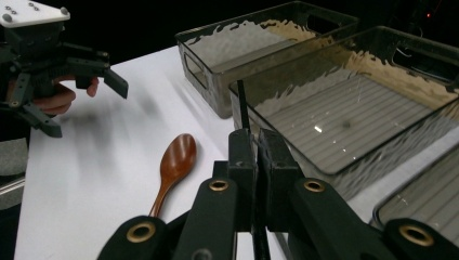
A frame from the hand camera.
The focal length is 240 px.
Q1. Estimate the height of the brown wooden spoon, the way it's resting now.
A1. 22 millimeters

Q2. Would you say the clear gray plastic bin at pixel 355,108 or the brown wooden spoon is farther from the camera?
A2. the clear gray plastic bin

